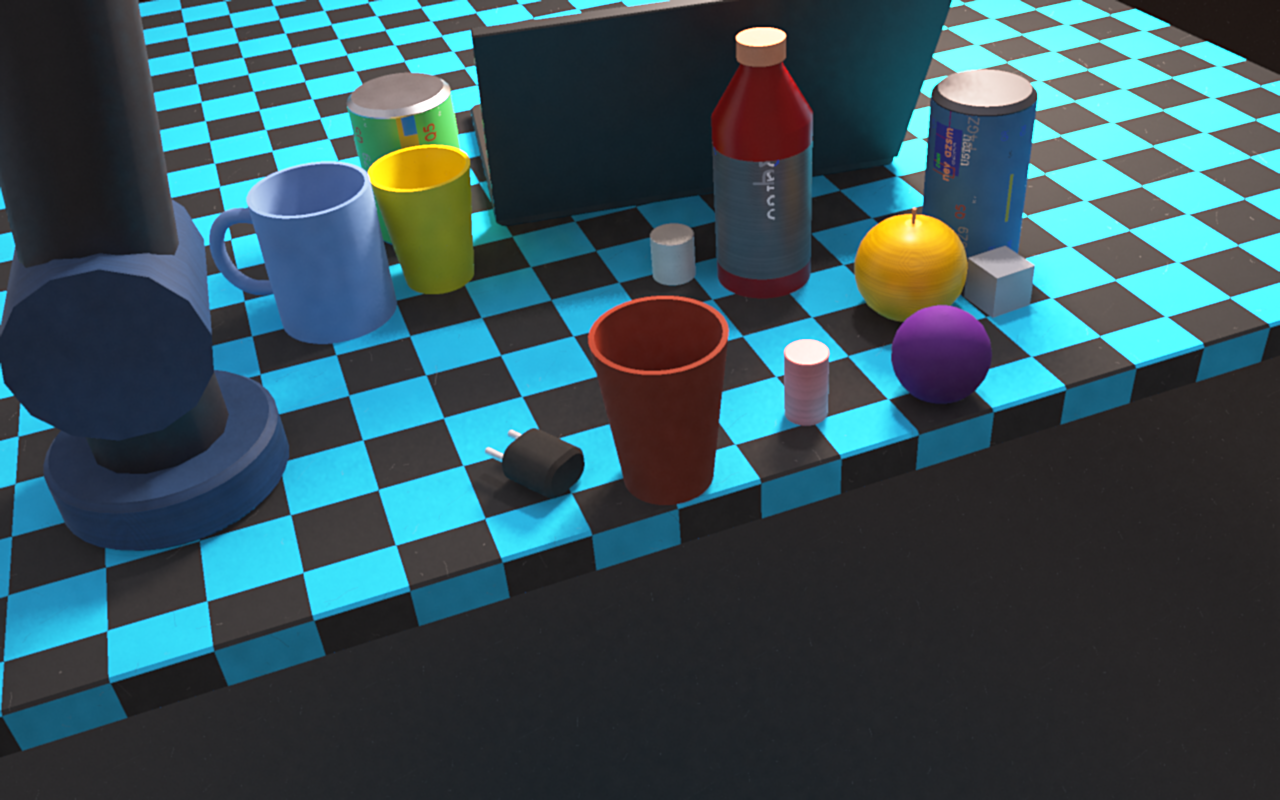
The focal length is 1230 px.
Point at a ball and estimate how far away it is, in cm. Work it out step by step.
Position in the image: (941, 354)
Endpoints: (891, 354), (991, 354)
Apparent span = 991 - 891 = 100 px
Actual span ≈ 5.5 cm
Distance = focal length × actual span / apparent span = 1230 × 5.5 / 100 = 67.7 cm
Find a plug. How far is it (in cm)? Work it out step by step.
Position in the image: (541, 462)
Endpoints: (508, 446), (578, 479)
Apparent span = √((578 - 508)² + (479 - 446)²) = 77 px
Actual span ≈ 4.2 cm
Distance = focal length × actual span / apparent span = 1230 × 4.2 / 77 = 67.1 cm
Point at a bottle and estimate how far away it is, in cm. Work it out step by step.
Position in the image: (762, 173)
Endpoints: (762, 28), (762, 297)
Apparent span = 297 - 28 = 269 px
Actual span ≈ 17.4 cm
Distance = focal length × actual span / apparent span = 1230 × 17.4 / 269 = 79.6 cm
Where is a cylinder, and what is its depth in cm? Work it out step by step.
Position in the image: (806, 382)
Endpoints: (806, 340), (806, 425)
Apparent span = 425 - 340 = 85 px
Actual span ≈ 5.0 cm
Distance = focal length × actual span / apparent span = 1230 × 5.0 / 85 = 72.4 cm
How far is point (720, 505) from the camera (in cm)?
67.9
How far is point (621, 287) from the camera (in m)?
0.853
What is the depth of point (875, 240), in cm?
76.7
